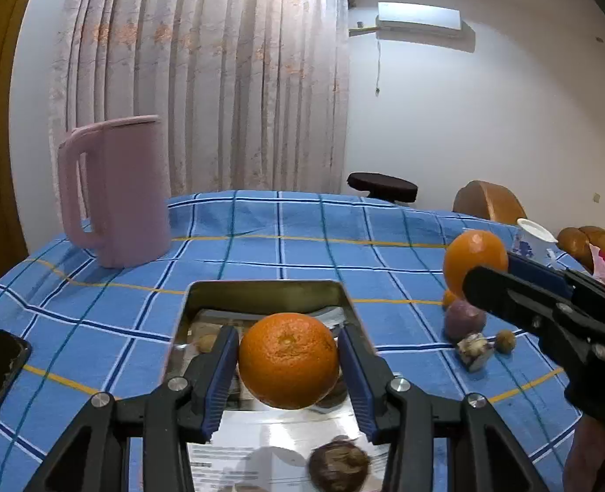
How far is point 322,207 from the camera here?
18.77 inches

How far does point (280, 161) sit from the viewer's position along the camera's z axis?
173.3cm

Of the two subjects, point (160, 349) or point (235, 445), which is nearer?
point (235, 445)

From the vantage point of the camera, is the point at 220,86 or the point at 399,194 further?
the point at 399,194

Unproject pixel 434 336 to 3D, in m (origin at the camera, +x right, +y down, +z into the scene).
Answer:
(0.146, 0.096, 0.258)

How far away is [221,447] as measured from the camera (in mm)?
138

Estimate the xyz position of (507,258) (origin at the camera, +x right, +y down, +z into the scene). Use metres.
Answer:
(0.106, 0.004, 0.109)

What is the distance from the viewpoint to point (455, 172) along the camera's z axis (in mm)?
2256

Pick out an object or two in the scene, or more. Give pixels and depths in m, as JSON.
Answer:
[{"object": "orange", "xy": [289, 359], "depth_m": 0.100}, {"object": "tin", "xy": [266, 289], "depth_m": 0.257}, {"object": "worktop", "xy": [283, 241], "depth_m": 0.432}]

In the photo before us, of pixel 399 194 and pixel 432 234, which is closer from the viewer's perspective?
pixel 432 234

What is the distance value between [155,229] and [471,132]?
106.95 inches

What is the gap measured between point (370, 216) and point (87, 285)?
1.535ft

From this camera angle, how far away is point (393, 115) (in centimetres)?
233.9

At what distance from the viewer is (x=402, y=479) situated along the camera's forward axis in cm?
4.0

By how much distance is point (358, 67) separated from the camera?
2.249 metres

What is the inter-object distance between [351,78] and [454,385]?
9.275 ft

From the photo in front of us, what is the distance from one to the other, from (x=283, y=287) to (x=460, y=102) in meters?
2.708

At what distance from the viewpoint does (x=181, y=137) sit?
105.2 cm
